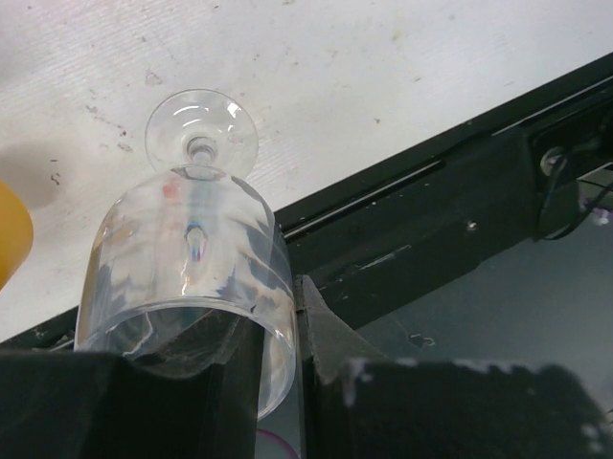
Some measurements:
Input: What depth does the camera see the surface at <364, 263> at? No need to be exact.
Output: 43 centimeters
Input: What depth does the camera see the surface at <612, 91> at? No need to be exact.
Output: 43 centimeters
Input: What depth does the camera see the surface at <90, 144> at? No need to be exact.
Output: 33 centimeters
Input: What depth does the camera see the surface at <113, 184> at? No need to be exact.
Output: 34 centimeters
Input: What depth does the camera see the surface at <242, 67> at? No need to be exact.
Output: 34 centimeters
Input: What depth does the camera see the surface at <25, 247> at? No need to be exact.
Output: 26 centimeters
